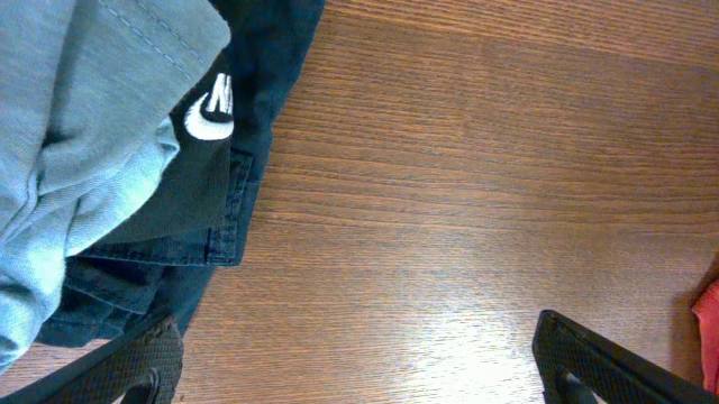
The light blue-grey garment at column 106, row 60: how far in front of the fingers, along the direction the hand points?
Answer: 2.4cm
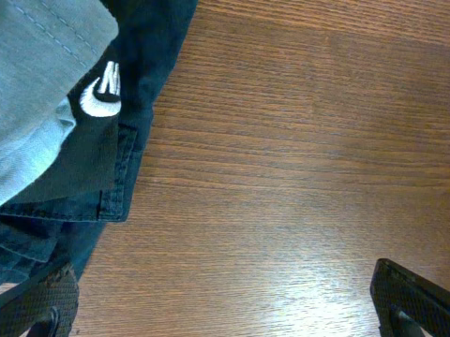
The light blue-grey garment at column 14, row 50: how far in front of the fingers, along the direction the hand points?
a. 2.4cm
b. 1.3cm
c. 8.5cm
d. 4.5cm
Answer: a
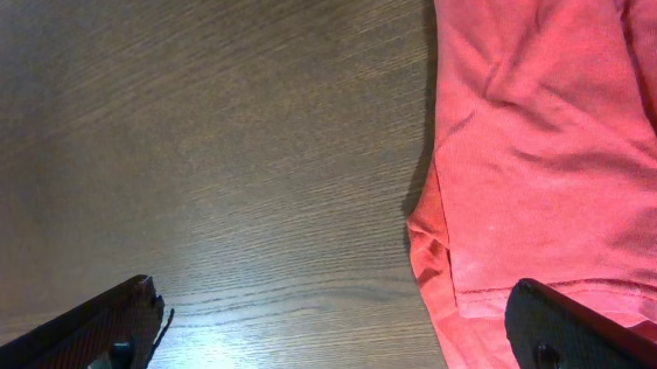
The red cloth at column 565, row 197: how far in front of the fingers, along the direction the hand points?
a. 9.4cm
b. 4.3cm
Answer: a
